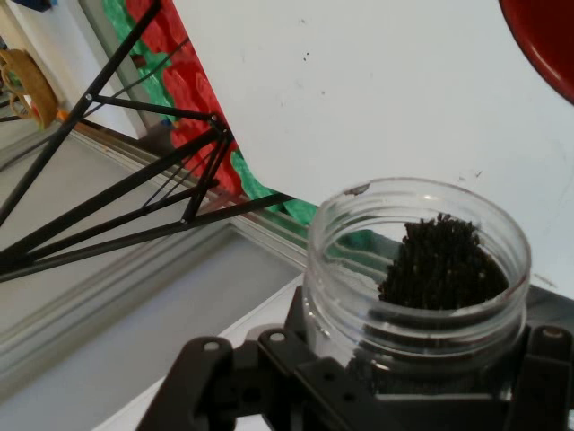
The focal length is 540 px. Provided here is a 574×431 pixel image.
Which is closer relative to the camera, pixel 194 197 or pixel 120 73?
pixel 194 197

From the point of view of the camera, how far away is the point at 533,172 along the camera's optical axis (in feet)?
1.22

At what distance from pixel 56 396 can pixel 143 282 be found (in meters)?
0.25

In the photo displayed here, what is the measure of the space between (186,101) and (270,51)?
0.47 metres

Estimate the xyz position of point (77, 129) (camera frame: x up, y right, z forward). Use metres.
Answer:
(0.364, -0.874, 2.284)

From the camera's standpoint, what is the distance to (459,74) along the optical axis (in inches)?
14.79

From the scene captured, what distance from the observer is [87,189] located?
174.9 cm

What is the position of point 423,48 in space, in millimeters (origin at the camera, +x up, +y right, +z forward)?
(120, 97, 389)

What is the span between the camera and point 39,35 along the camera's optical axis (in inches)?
59.86

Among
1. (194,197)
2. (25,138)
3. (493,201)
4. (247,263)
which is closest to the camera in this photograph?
(493,201)

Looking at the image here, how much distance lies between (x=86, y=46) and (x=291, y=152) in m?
0.73

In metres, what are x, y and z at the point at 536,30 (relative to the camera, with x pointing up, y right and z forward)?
(0.084, 0.112, 0.246)

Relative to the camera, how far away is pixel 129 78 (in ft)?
3.98

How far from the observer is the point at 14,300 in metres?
1.11

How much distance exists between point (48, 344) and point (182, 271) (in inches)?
10.52

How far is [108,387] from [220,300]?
8.83 inches

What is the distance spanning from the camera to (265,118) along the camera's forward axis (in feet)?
2.16

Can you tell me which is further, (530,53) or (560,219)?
(560,219)

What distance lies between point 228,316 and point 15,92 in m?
1.42

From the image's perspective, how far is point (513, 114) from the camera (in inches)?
14.05

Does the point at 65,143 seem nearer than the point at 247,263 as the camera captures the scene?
No

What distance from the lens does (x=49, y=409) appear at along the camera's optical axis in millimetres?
868

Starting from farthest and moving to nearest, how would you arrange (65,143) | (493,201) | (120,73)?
(65,143), (120,73), (493,201)
